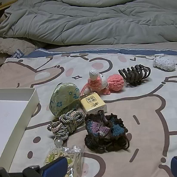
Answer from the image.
- Give me the range from the camera to the surface at (143,162).
A) 0.554 m
B) 0.279 m
- B)
- Which is closest to the camera between the surface at (112,77) and the surface at (124,169)?
A) the surface at (124,169)
B) the surface at (112,77)
- A)
- Tell me if the surface at (114,26) is nearer to the camera than 0.3 m.
A) No
B) Yes
- A)
